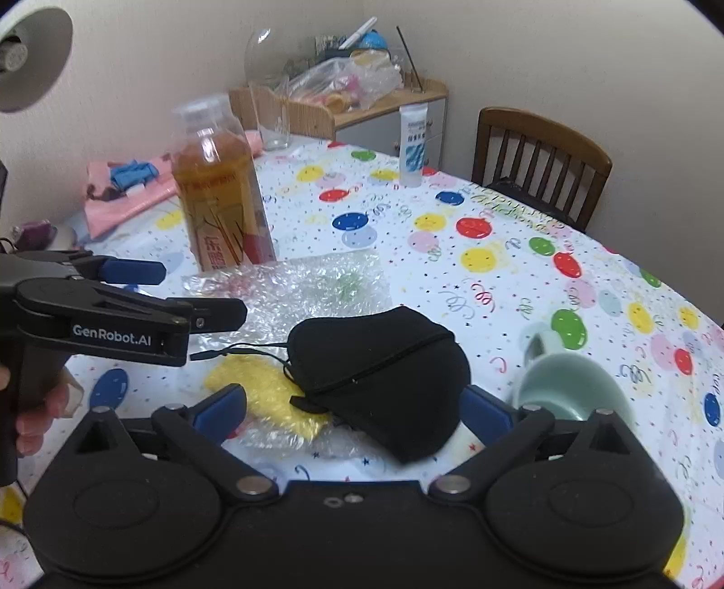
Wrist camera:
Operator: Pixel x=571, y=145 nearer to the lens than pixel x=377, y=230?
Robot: No.
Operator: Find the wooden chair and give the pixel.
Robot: x=543, y=159
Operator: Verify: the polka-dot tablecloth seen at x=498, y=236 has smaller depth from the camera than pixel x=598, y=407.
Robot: No.
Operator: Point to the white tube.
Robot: x=414, y=145
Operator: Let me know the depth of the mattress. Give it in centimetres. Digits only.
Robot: Mattress not visible.
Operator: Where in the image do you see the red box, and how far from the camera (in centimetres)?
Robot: Red box not visible.
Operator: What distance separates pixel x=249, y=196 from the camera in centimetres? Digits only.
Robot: 24.2
